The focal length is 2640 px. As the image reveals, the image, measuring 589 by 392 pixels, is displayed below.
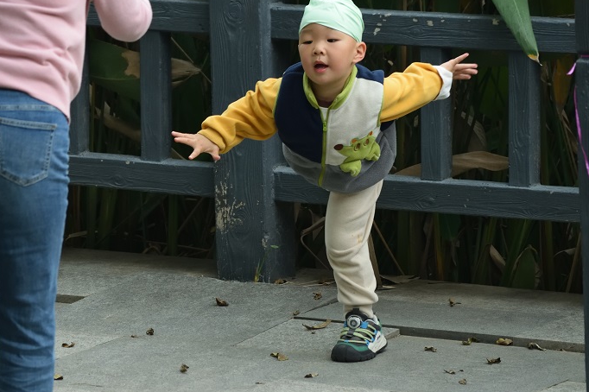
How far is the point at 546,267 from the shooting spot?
406 inches

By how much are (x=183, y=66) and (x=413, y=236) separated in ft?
4.04

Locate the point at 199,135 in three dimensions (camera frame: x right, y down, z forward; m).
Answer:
(-0.29, -0.18, 8.10)

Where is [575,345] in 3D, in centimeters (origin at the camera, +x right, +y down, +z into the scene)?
(91, 49, 859)

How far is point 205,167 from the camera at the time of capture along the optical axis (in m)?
10.5

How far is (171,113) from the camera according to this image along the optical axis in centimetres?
1080

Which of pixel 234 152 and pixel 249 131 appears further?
pixel 234 152

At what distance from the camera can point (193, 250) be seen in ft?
38.6

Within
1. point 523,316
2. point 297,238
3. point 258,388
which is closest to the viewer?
point 258,388

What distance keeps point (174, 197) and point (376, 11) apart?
1.91 meters

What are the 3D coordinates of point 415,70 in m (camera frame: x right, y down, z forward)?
(0.39, -0.41, 8.54)

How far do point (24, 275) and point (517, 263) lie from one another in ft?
15.5

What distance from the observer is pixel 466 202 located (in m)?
9.68

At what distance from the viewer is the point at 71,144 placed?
35.6 ft

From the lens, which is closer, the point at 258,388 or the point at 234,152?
the point at 258,388

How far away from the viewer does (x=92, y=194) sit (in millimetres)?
11560

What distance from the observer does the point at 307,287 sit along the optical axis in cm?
1023

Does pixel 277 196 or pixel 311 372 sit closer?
pixel 311 372

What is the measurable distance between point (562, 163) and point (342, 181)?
194 cm

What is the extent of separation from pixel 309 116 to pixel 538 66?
1339mm

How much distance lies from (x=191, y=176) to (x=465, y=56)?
2316 mm

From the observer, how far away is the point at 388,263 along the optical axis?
10783 mm

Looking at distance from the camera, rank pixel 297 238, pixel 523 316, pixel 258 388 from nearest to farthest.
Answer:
pixel 258 388, pixel 523 316, pixel 297 238
